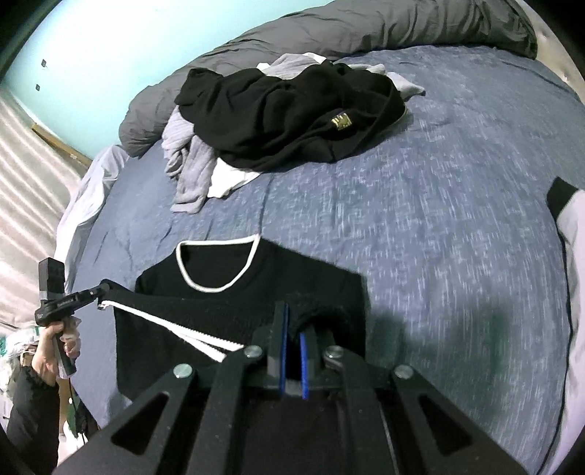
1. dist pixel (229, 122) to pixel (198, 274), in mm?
265 mm.
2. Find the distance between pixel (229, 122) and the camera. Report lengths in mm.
338 mm.
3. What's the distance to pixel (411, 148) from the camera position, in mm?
270 mm.
